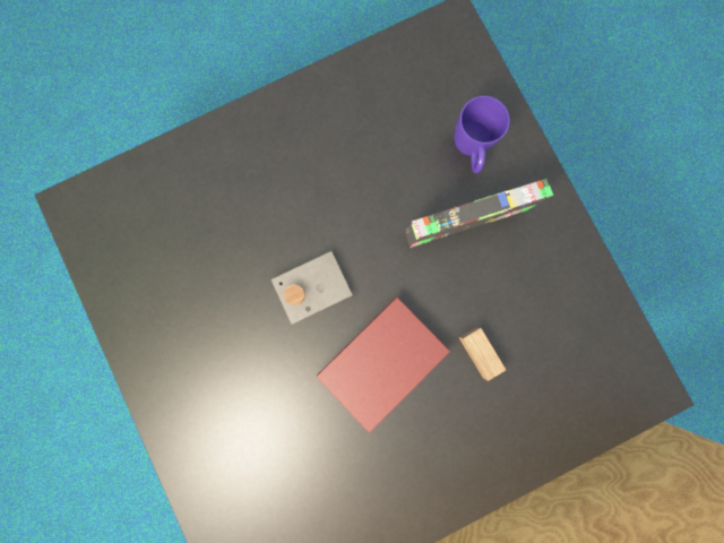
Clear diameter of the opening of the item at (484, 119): 0.07 metres
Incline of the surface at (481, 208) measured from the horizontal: 0 deg
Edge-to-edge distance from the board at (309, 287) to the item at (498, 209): 0.12 metres
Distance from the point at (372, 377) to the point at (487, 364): 0.18 metres
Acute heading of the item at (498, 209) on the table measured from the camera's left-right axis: 18 deg
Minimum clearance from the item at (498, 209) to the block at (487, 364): 0.15 metres
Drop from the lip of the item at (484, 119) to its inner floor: 0.06 metres
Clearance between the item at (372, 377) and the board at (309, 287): 0.05 metres
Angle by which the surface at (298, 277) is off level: 0 deg
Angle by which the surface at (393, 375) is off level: 0 deg
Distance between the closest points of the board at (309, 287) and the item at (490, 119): 0.26 metres
